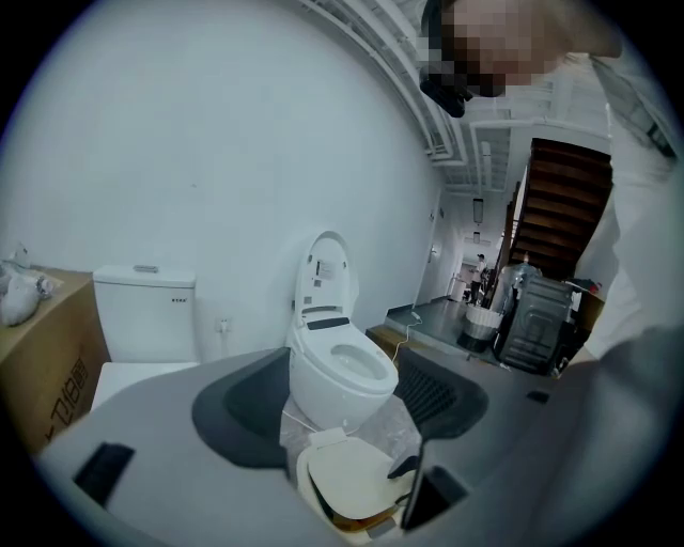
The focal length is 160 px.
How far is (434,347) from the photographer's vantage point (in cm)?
142.2

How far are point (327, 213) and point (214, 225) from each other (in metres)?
0.610

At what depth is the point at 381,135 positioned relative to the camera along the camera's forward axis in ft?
3.589

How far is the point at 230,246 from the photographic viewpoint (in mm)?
615

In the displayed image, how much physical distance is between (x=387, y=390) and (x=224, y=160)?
1.158 m

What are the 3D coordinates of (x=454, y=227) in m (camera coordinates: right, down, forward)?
(2.951, -1.247, 3.742)

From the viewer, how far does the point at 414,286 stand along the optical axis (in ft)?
7.589

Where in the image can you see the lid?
[348, 482]

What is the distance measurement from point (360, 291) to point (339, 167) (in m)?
0.955

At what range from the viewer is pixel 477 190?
7.435 ft

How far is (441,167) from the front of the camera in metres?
2.243

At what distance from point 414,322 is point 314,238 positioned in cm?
163.2

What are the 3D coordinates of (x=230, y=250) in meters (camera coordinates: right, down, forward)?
(-0.500, -0.101, 0.620)

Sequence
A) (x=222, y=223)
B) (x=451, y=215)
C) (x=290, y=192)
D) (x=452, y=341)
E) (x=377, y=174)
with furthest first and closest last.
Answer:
(x=451, y=215) → (x=452, y=341) → (x=377, y=174) → (x=290, y=192) → (x=222, y=223)

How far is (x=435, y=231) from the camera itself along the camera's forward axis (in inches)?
99.16

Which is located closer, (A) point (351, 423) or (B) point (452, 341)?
(A) point (351, 423)

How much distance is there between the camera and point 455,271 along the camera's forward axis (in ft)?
16.141

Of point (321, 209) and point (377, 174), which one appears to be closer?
point (321, 209)
